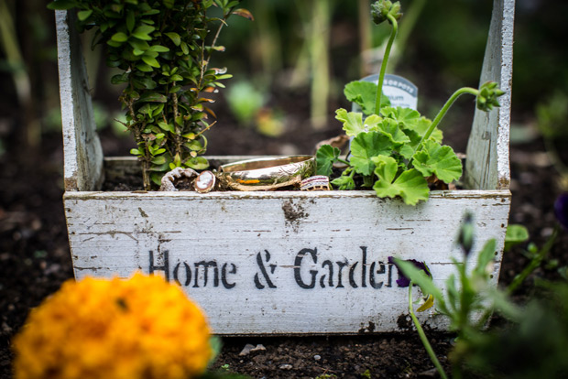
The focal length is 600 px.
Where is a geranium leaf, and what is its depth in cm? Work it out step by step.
Position in the image: (438, 162)
Edge pixels: (417, 152), (461, 172)
Apparent span = sqrt((461 - 417)^2 + (172 - 152)^2) = 48 px
Physical span ≈ 3.2 cm
Depth = focal length * physical span / apparent span = 600 * 3.2 / 48 = 40.0 cm
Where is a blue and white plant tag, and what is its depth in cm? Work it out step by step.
Position in the image: (395, 91)
Edge pixels: (361, 80), (417, 94)
Apparent span = sqrt((417 - 361)^2 + (94 - 80)^2) = 58 px
Physical span ≈ 4.6 cm
Depth = focal length * physical span / apparent span = 600 * 4.6 / 58 = 47.6 cm
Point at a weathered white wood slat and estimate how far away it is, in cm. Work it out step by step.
Position in the image: (281, 253)
Edge pixels: (72, 245), (497, 256)
Apparent span = sqrt((497 - 72)^2 + (256 - 245)^2) = 425 px
Physical span ≈ 28.4 cm
Depth = focal length * physical span / apparent span = 600 * 28.4 / 425 = 40.1 cm
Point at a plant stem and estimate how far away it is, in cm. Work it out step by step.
Position in the image: (385, 62)
Edge pixels: (375, 113), (394, 17)
Apparent span = sqrt((394 - 375)^2 + (113 - 17)^2) = 98 px
Physical span ≈ 6.7 cm
Depth = focal length * physical span / apparent span = 600 * 6.7 / 98 = 41.0 cm
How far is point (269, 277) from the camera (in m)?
0.41
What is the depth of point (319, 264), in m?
0.40
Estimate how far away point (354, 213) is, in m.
0.39
